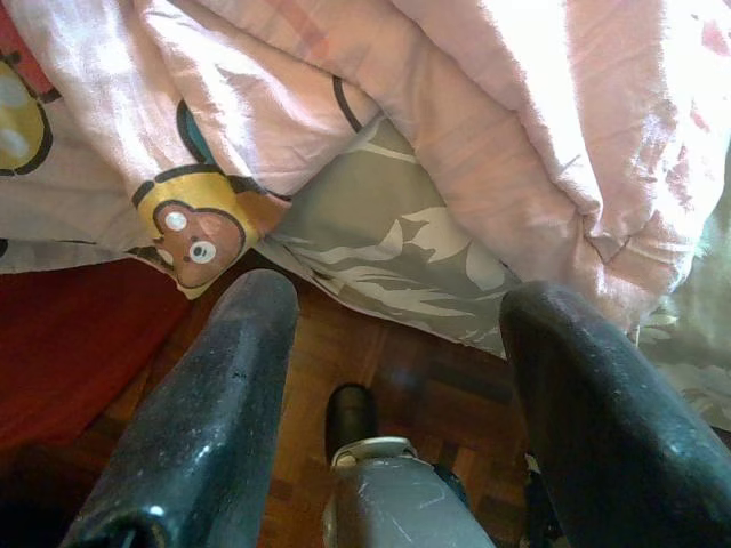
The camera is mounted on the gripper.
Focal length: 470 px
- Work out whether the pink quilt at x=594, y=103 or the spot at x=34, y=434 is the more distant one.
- the spot at x=34, y=434
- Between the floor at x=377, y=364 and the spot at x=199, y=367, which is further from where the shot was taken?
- the floor at x=377, y=364
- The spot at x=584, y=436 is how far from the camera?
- around 0.068 m
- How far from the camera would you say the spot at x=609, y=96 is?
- around 0.215 m
